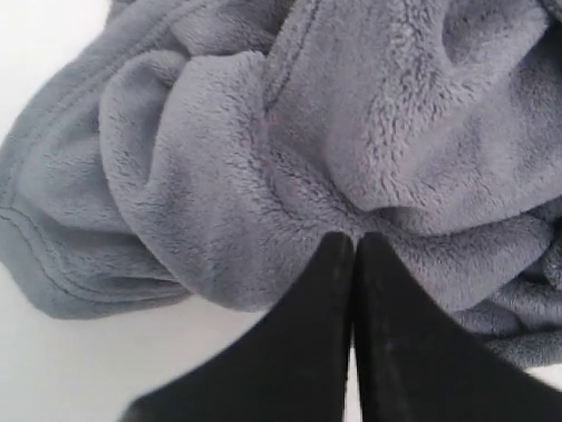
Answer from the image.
Q: Is 100 mm more than the distance from the fingertips to the towel near (475, 90)? (yes/no)
A: yes
